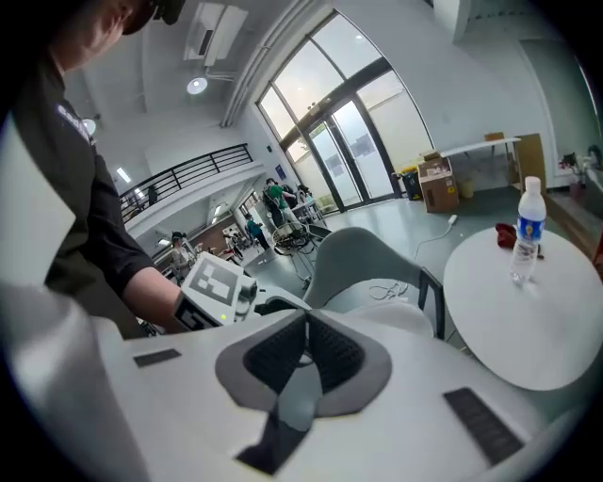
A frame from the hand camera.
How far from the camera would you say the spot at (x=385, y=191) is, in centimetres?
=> 288.4
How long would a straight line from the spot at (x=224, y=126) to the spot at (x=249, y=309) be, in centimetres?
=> 610.8
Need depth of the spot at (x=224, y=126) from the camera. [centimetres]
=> 378.1
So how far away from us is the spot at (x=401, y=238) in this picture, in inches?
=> 62.5
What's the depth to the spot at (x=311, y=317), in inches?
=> 3.7
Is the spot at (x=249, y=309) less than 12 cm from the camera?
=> no
